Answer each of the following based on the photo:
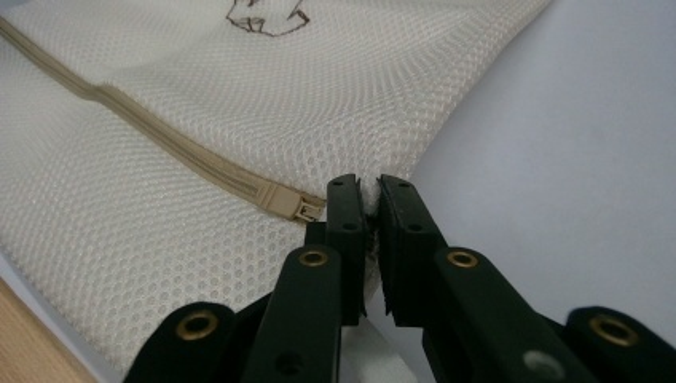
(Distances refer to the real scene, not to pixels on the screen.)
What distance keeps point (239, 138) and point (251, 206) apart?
0.121 feet

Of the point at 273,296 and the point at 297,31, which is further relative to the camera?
the point at 297,31

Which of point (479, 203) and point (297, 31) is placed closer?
point (479, 203)

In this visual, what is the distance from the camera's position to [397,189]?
94 millimetres

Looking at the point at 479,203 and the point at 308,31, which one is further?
the point at 308,31

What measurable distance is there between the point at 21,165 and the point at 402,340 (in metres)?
0.194

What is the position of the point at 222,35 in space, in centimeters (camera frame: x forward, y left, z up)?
(21.3, 7.1, 9.6)

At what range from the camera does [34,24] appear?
23.9 centimetres

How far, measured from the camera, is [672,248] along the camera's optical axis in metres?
0.129

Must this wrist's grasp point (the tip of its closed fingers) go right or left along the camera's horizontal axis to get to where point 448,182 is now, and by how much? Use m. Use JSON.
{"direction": "right", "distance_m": 0.039}

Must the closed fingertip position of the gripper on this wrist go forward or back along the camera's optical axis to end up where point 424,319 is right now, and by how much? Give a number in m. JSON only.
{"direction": "back", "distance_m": 0.035}

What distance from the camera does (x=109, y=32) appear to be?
9.14 inches

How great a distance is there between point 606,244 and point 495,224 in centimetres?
4.1

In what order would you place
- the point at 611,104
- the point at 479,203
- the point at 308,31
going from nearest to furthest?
the point at 479,203 < the point at 611,104 < the point at 308,31

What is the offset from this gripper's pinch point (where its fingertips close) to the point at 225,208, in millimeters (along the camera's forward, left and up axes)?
(21, 52, 0)

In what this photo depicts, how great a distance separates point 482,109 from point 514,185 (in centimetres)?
4.5

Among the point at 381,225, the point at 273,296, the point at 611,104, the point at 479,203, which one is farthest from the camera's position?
the point at 611,104

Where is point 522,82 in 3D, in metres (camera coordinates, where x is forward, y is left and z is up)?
(0.178, -0.095, 0.056)

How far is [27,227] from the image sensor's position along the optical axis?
139 millimetres

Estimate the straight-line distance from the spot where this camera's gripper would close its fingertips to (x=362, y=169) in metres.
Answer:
0.014

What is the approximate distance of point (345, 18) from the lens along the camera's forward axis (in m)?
0.207

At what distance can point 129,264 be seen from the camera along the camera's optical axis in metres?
0.117

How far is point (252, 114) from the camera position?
0.553 feet

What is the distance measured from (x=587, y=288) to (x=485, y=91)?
10.1cm

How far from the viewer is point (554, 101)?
17.0 cm

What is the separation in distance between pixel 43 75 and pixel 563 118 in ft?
0.990

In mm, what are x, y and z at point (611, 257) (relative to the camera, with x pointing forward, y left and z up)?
(128, -102, -25)
